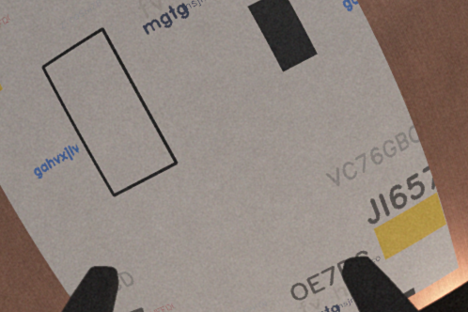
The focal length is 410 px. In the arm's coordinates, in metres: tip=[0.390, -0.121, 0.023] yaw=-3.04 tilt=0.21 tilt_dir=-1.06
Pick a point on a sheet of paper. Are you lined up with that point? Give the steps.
Sheet of paper: pixel (190, 130)
Where the gripper would land: (227, 166)
Gap right in the picture ≈ -0.018 m
Gap up in the picture ≈ 0.017 m
Picture right, in the arm's axes = (cos(yaw), sin(yaw)) = (cos(-3.04), sin(-3.04)) = (-0.995, -0.101)
Picture up, in the arm's axes = (-sin(yaw), cos(yaw)) = (0.101, -0.995)
Move = gap right · picture right + gap up · picture up = -0.018 · (-0.995, -0.101) + 0.017 · (0.101, -0.995) = (0.020, -0.015) m
New position = tip + move = (0.390, -0.121) + (0.020, -0.015) = (0.410, -0.136) m
Distance to move = √(0.020² + (-0.015)²) = 0.025 m
Lined up (within 0.02 m)? 0.025 ≥ 0.02, so no
